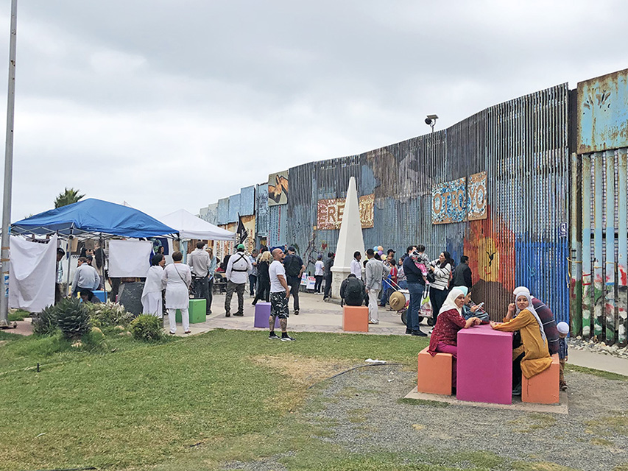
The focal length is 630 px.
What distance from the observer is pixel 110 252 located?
14.3 m

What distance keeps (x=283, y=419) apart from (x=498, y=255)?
33.7 ft

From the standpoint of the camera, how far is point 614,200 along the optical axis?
1150cm

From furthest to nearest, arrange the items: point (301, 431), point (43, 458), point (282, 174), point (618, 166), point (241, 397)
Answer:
point (282, 174), point (618, 166), point (241, 397), point (301, 431), point (43, 458)

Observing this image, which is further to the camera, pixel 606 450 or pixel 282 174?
pixel 282 174

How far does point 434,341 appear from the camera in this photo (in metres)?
7.56

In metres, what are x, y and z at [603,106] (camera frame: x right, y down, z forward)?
(5.40, -2.41, 11.79)

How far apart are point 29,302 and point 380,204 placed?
13199mm

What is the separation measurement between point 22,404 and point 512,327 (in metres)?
5.34

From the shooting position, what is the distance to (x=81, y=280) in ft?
44.7

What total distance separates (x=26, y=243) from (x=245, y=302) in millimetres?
7991

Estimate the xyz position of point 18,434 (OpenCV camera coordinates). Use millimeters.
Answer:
(-2547, 1714, 5338)

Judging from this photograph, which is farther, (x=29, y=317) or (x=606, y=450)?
(x=29, y=317)

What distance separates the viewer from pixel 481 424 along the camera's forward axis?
608 cm

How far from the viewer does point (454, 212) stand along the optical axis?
1780 cm

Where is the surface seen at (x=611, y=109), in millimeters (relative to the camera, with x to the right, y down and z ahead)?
(5466, -2321, 11617)

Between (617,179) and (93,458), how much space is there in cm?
1019

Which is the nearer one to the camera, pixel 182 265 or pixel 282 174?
pixel 182 265

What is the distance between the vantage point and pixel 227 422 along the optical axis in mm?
5868

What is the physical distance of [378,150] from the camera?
2302 cm

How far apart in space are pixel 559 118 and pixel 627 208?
8.57 ft

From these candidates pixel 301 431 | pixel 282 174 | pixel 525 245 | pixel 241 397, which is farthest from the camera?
pixel 282 174

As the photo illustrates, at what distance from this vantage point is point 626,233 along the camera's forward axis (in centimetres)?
1122
